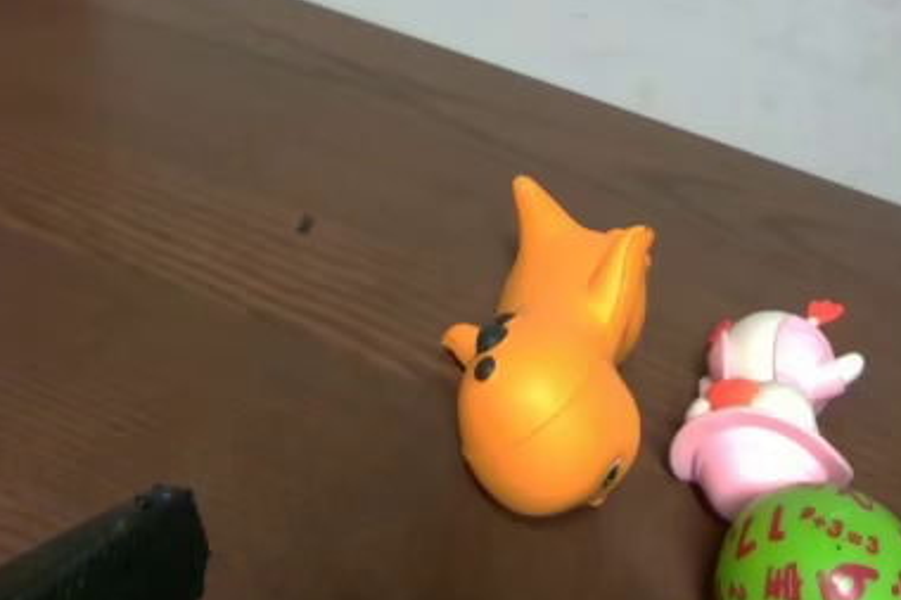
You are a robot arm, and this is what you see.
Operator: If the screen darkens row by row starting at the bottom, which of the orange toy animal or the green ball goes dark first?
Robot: the green ball
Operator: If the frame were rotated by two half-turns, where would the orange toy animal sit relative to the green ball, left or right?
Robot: left
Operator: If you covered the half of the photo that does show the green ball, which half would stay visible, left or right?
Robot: left
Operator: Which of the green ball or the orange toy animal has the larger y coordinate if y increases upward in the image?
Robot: the orange toy animal
